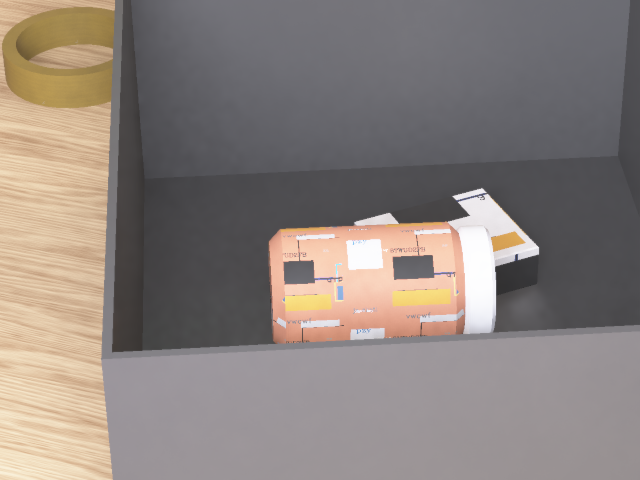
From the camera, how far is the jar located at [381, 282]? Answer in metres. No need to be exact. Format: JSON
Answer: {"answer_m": 0.99}
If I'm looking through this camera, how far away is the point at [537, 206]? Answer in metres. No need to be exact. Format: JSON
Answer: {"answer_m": 1.21}
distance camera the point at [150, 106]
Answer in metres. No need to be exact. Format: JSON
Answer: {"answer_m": 1.21}
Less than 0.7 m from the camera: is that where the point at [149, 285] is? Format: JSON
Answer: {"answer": false}
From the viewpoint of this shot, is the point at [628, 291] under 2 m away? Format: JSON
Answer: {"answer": true}
